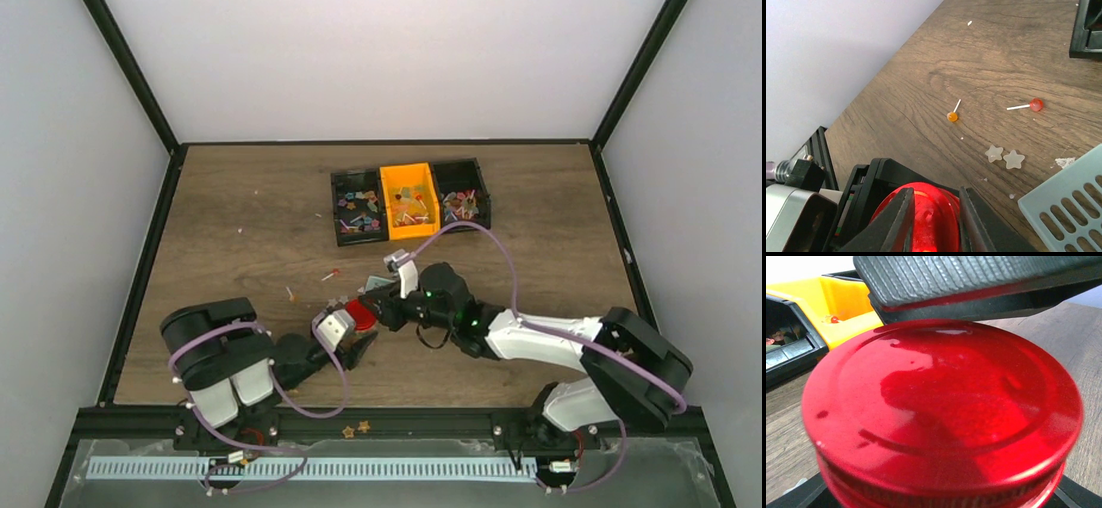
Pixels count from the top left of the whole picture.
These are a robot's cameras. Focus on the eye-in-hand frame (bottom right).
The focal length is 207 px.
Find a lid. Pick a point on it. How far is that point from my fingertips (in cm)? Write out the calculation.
Where the fingertips would meet: pixel (937, 458), depth ≈ 9.5 cm
Lid: pixel (939, 414), depth ≈ 4.4 cm
Forward = object depth - fingertip depth = 4.4 - 9.5 = -5.1 cm
Right of the fingertips ≈ 0.0 cm
Down from the fingertips ≈ -2.8 cm
Distance = sqrt(forward^2 + right^2 + down^2) = sqrt((-5.1)^2 + 0.0^2 + (-2.8)^2) = 5.8 cm
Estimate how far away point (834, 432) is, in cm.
4.0
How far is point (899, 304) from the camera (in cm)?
4.7
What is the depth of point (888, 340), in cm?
6.3
